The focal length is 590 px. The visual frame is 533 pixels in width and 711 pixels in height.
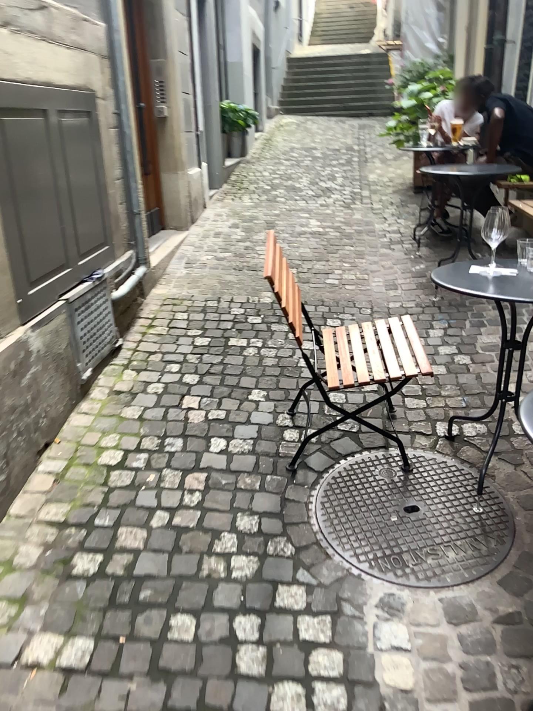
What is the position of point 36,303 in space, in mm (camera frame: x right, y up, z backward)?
(-920, 180, -2371)

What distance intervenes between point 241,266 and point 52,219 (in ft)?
6.35

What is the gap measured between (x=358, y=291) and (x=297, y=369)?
117 centimetres

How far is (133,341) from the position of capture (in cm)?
326

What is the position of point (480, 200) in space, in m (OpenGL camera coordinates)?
(1.60, 1.10, -4.39)

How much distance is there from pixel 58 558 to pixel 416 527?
1195 millimetres

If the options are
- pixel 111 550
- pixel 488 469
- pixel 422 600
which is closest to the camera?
pixel 422 600

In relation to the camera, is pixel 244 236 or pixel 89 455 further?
pixel 244 236

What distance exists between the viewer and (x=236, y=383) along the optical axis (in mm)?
2875

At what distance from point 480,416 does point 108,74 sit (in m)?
2.63

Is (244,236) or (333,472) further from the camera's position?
(244,236)

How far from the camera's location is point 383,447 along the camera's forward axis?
2422 millimetres

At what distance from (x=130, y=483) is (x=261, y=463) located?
0.51 meters

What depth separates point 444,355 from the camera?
3035 mm

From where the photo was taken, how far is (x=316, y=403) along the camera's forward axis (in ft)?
8.79

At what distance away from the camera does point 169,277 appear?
13.6 ft

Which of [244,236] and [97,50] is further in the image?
[244,236]

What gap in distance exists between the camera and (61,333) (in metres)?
2.51

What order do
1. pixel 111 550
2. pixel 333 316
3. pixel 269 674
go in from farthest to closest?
pixel 333 316
pixel 111 550
pixel 269 674

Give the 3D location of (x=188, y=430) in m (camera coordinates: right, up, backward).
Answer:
(-0.33, -0.36, -2.54)

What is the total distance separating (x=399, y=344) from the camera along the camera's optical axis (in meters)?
2.25

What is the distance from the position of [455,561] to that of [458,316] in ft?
6.18

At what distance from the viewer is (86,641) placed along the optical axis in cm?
164
